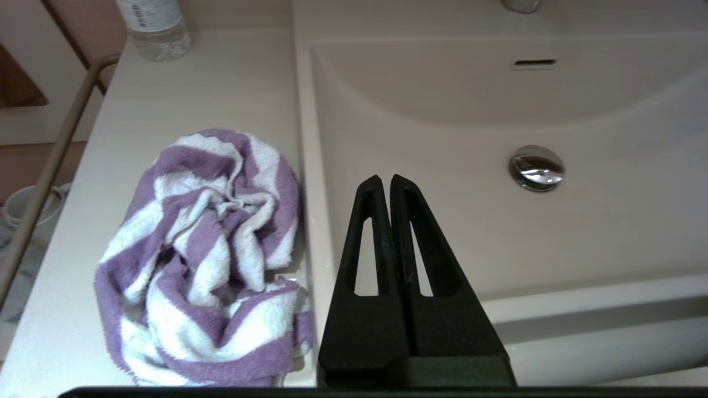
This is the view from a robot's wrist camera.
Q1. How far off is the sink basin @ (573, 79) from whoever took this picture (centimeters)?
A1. From where the picture was taken, the sink basin @ (573, 79) is about 47.4 centimeters away.

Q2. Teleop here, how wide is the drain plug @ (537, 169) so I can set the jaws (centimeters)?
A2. The drain plug @ (537, 169) measures 6.6 centimeters across.

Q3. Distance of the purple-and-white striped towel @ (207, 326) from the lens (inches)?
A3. The distance from the camera to the purple-and-white striped towel @ (207, 326) is 8.5 inches.

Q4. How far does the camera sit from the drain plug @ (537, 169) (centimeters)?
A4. The distance between the lens and the drain plug @ (537, 169) is 44.2 centimeters.

